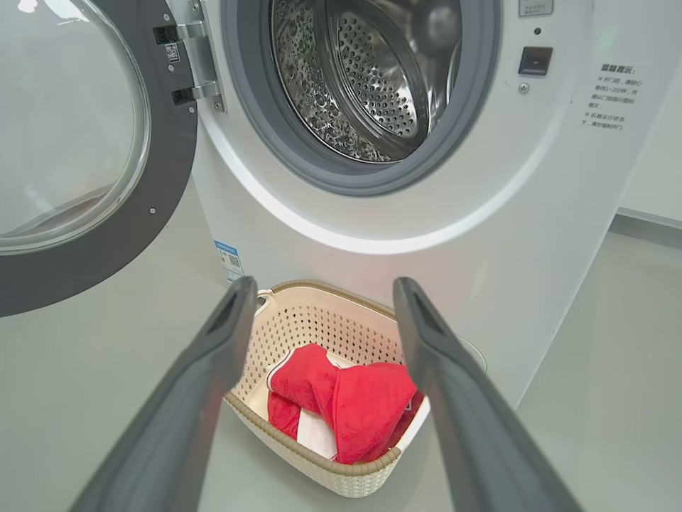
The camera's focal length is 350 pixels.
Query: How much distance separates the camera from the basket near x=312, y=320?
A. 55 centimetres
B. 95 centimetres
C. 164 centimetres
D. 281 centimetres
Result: A
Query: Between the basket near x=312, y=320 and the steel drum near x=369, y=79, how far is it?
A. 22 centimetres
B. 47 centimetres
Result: B
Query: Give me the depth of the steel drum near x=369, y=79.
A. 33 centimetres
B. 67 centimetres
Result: B
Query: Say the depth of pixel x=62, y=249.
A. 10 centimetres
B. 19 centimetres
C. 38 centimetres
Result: C
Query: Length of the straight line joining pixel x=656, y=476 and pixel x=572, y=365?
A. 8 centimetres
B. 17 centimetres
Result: B
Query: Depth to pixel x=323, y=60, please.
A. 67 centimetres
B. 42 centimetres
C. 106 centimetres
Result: A
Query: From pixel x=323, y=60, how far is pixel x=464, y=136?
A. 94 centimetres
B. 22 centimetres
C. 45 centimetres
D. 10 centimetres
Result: C
